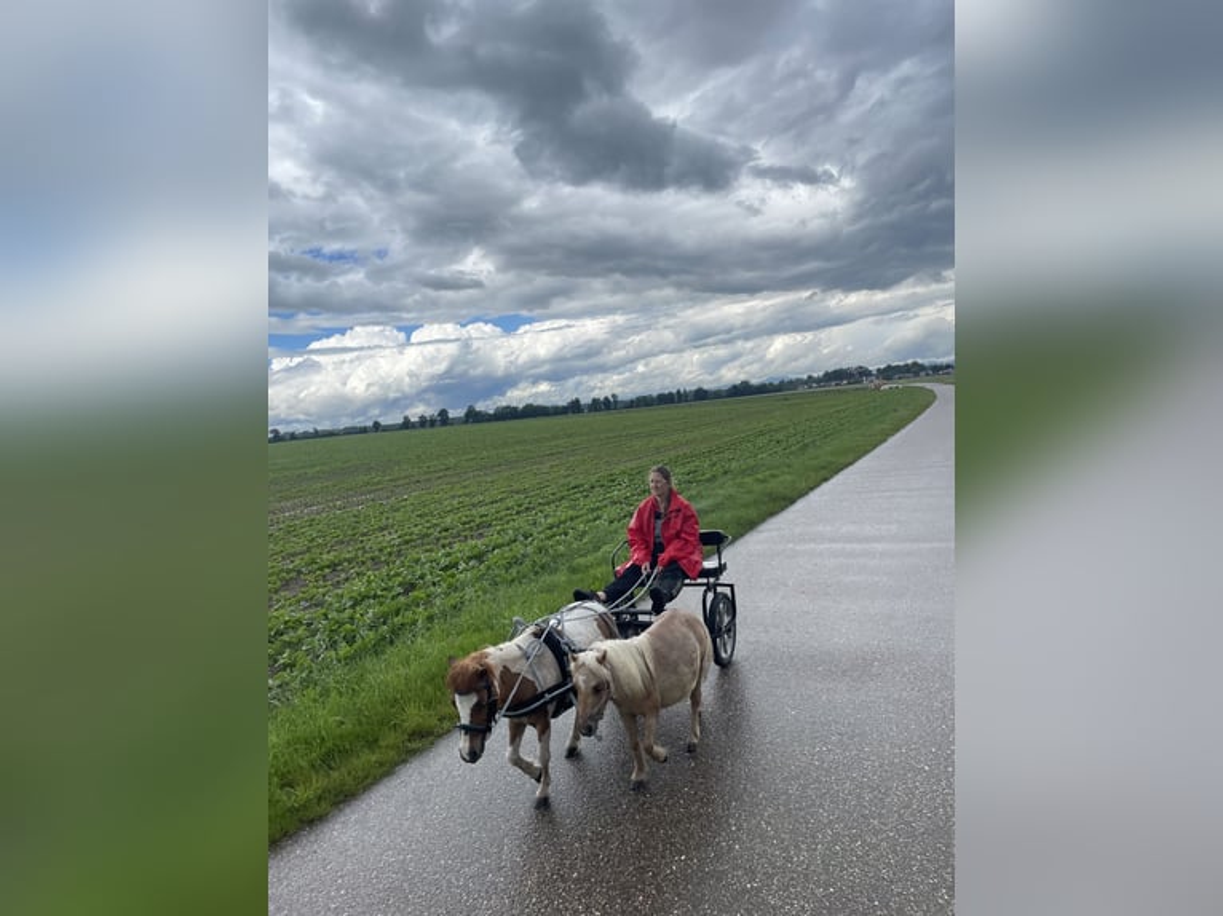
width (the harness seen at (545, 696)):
0.42 m
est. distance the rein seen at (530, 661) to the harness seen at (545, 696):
0.19 m
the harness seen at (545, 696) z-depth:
4.03 m
